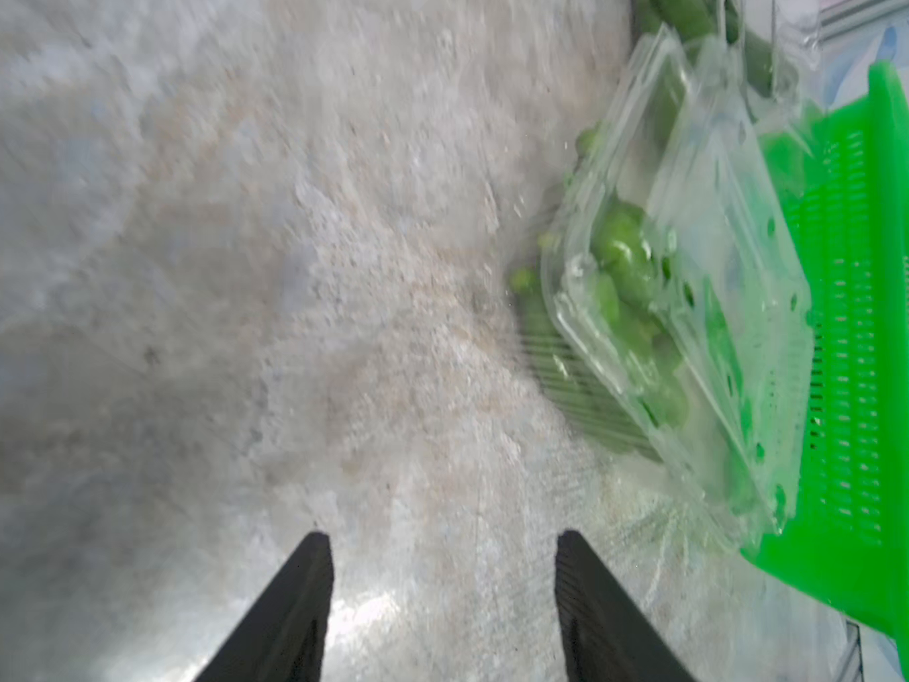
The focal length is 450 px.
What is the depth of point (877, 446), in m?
0.25
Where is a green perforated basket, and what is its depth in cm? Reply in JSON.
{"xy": [865, 551], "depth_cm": 25.3}
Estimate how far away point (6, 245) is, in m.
0.09
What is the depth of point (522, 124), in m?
0.20
